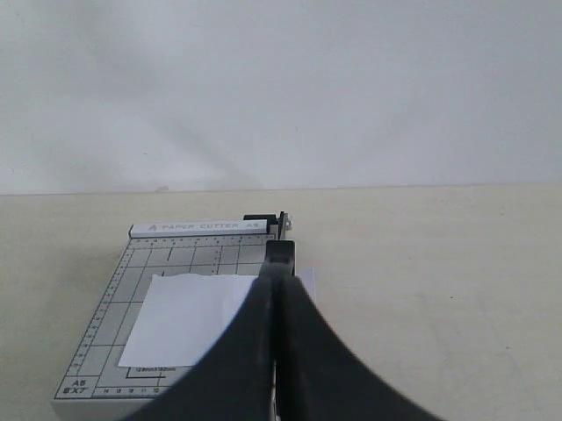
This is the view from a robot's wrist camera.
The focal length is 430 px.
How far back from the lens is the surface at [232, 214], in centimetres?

60.5 centimetres

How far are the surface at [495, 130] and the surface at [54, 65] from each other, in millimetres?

586 millimetres

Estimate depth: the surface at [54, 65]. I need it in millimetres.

570 millimetres

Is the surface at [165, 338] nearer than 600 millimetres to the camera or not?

yes

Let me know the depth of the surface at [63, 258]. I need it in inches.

21.6 inches

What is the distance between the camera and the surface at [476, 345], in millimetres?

408 millimetres

